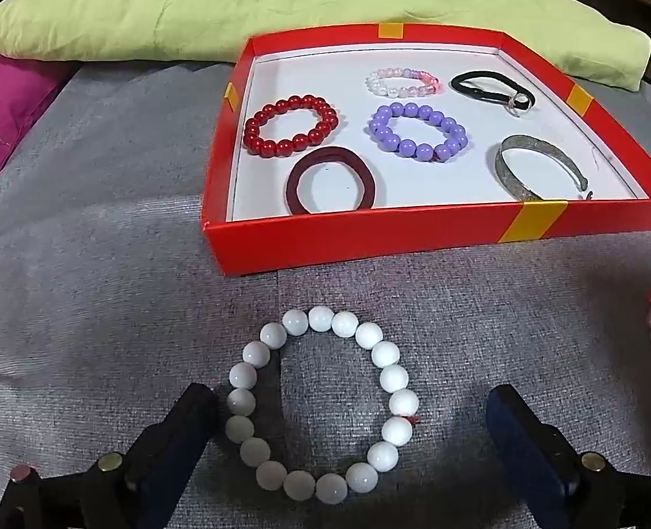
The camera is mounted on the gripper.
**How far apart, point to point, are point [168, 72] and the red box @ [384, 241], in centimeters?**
I get 31.8 centimeters.

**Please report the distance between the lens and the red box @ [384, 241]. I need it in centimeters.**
Maybe 14.0 centimeters.

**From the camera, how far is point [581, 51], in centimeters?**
That's 28.9 centimeters.

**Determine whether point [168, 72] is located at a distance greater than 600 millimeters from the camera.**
no

